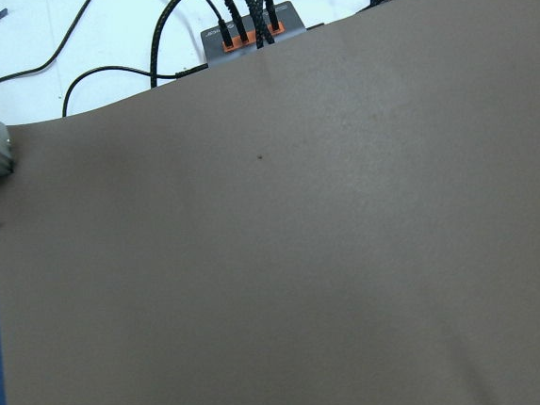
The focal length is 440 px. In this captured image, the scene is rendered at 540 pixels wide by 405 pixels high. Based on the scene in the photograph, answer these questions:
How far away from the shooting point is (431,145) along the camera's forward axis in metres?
0.26

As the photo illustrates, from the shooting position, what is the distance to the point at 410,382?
222 mm

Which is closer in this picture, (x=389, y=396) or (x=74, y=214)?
(x=389, y=396)

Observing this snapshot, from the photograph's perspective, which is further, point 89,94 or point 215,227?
point 89,94

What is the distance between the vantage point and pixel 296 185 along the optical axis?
0.870 feet

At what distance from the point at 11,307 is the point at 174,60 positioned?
0.27 metres

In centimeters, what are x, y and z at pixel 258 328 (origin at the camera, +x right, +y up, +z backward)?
(-0.6, -6.9, -24.1)

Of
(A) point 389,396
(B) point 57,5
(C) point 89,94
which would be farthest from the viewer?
(B) point 57,5

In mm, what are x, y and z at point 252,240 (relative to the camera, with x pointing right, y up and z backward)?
(-11, -23, -258)

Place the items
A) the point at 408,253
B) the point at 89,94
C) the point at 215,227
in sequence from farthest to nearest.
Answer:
1. the point at 89,94
2. the point at 215,227
3. the point at 408,253

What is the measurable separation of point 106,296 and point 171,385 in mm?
65

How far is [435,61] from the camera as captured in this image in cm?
27.9

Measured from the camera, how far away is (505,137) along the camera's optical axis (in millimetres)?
256

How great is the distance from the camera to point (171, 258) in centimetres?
26.1

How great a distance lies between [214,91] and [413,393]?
0.22 m

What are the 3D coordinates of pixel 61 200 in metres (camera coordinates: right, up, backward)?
(-0.135, 0.002, -0.284)

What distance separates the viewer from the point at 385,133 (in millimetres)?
268

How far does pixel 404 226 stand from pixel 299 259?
0.06 metres

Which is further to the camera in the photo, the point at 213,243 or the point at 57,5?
the point at 57,5

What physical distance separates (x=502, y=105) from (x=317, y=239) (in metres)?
0.14

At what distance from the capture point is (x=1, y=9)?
495mm

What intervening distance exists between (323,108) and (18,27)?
39.7 centimetres

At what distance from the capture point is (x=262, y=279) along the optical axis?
25.0cm
